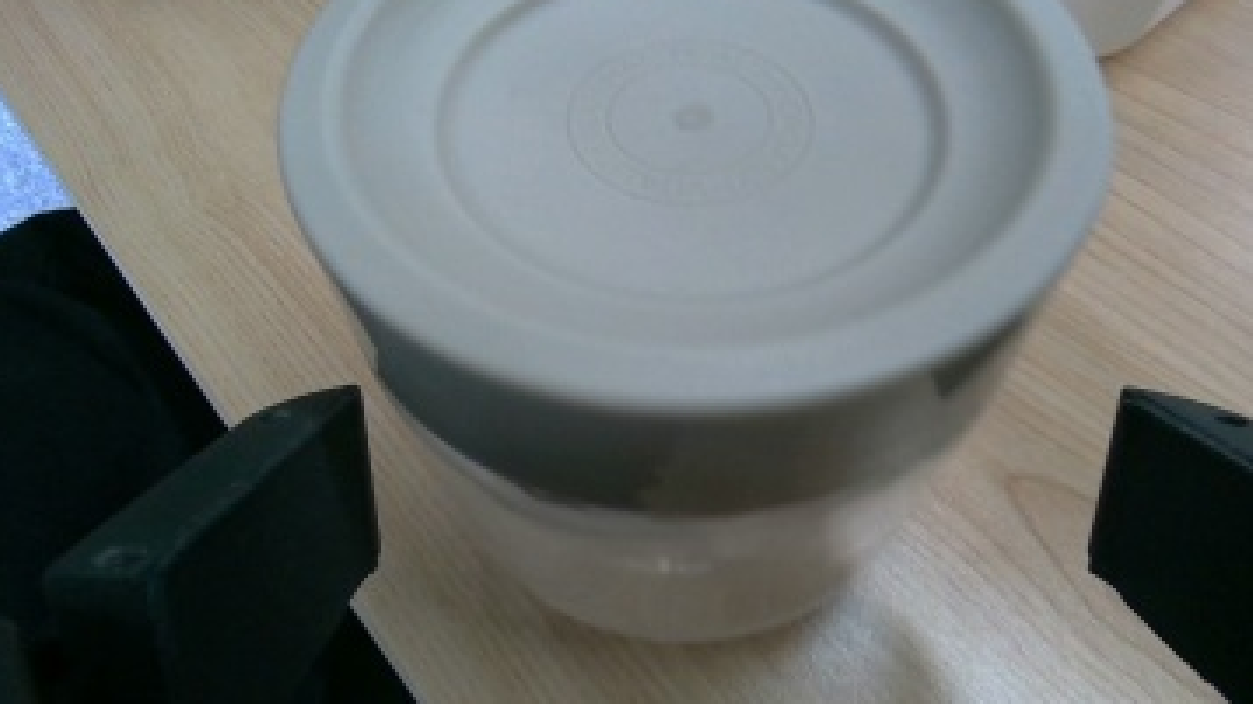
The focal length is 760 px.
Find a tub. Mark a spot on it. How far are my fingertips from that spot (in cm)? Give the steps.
Where the fingertips would meet: pixel (723, 415), depth: about 11.2 cm
Tub: pixel (694, 281), depth: about 6.7 cm
Forward = object depth - fingertip depth = 6.7 - 11.2 = -4.5 cm
Right of the fingertips: about -0.6 cm
Down from the fingertips: about -1.4 cm
Total distance = sqrt(forward^2 + right^2 + down^2) = sqrt((-4.5)^2 + (-0.6)^2 + (-1.4)^2) = 4.8 cm
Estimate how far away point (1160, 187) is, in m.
0.184
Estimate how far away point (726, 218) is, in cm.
7.1
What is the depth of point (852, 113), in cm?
7.8
